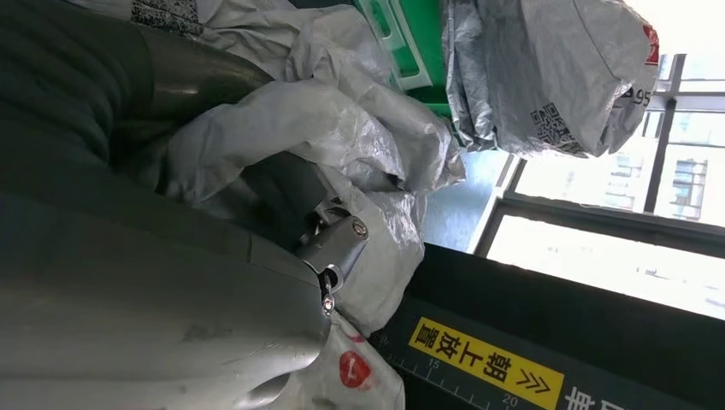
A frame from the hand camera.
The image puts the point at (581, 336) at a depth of 21.5 cm.
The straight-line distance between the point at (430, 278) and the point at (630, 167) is 329.0 cm.
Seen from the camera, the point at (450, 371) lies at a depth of 23.3 cm.
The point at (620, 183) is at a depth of 284.4 cm.
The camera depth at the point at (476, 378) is 22.4 cm.
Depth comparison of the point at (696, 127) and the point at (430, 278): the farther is the point at (696, 127).
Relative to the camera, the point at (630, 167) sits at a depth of 283.5 cm.
